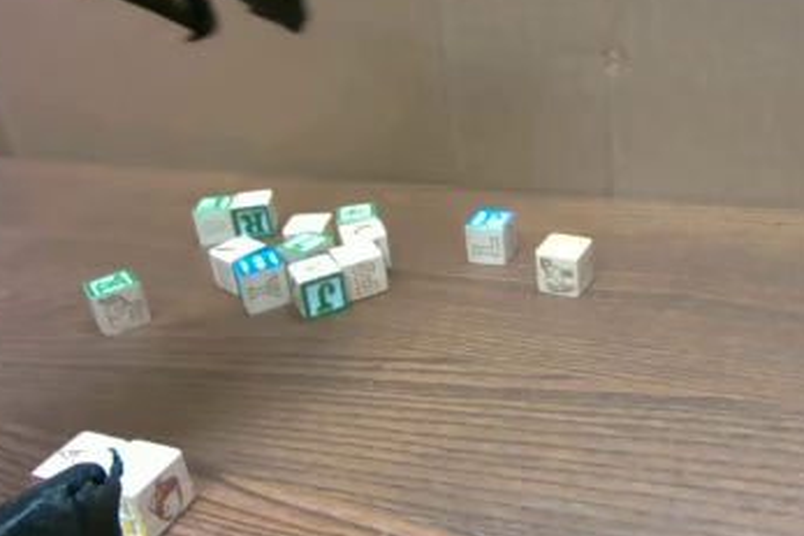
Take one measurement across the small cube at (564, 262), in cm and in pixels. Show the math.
Actual size ≈ 4.0 cm
Endpoints: (564, 235), (564, 295)
Size in pixels = 295 - 235 = 60 px
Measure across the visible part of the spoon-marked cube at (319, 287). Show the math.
Actual size ≈ 3.9 cm
Endpoints: (312, 257), (326, 314)
Size in pixels = √((326 - 312)² + (314 - 257)²) = 59 px
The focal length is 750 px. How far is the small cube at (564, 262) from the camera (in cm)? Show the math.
Distance from the camera = focal length × actual size / size in pixels = 750 × 4.0 / 60 = 50.0 cm
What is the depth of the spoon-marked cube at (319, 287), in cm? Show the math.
Distance from the camera = focal length × actual size / size in pixels = 750 × 3.9 / 59 = 49.6 cm
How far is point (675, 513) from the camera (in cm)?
32.8
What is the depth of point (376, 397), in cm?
42.0
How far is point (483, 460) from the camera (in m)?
0.37
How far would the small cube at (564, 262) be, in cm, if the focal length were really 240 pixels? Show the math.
Distance from the camera = focal length × actual size / size in pixels = 240 × 4.0 / 60 = 16.0 cm
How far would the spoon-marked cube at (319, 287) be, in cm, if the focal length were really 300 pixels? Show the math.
Distance from the camera = focal length × actual size / size in pixels = 300 × 3.9 / 59 = 19.8 cm
